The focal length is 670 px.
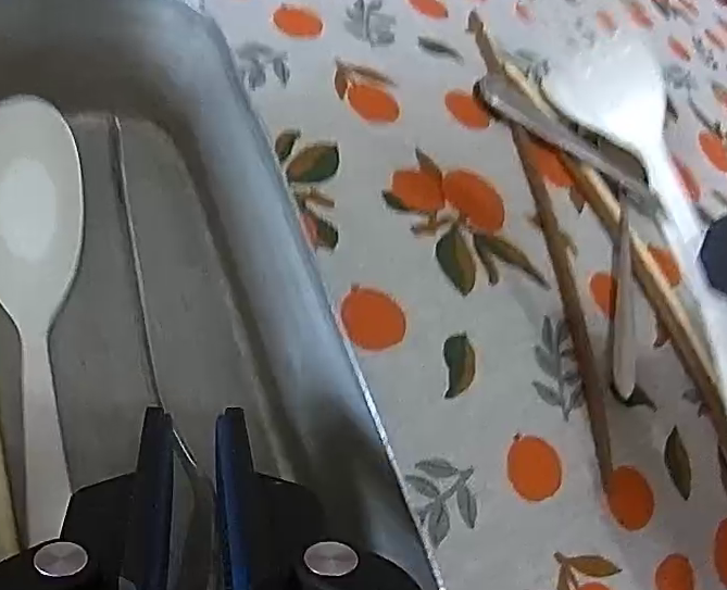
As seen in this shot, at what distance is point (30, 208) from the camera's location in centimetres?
16.0

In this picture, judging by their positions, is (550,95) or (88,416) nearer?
(88,416)

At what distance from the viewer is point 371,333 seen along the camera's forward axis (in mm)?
198

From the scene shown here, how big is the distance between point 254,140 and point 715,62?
1.311 ft

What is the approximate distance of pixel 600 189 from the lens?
0.881ft

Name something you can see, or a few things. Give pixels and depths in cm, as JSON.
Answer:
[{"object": "metal tray", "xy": [248, 227], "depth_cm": 16.9}, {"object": "white spoon", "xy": [25, 220], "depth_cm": 15.9}, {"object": "thin metal utensil", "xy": [137, 240], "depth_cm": 18.1}]

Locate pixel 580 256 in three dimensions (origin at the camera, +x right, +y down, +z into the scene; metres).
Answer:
(0.084, -0.013, 0.248)

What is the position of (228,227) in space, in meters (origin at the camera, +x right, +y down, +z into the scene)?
(-0.038, -0.019, 0.185)

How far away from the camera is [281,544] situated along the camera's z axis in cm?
8.8

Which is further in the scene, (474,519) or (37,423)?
(474,519)

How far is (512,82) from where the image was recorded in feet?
0.946

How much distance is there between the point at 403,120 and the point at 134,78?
0.346 ft

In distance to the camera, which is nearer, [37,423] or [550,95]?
[37,423]

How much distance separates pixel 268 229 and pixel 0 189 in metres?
0.074

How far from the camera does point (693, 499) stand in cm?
21.2

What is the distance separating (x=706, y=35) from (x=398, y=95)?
0.326 metres

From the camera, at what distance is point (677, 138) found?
32.5 centimetres

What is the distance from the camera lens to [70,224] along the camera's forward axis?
0.538 feet
